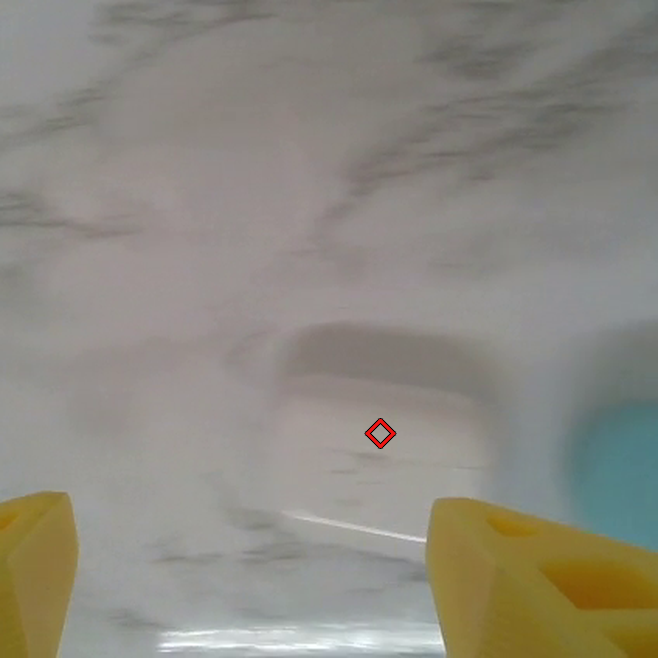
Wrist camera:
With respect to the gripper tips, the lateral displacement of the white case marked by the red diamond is 0.03 m right.
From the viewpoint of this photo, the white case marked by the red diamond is 0.15 m away.
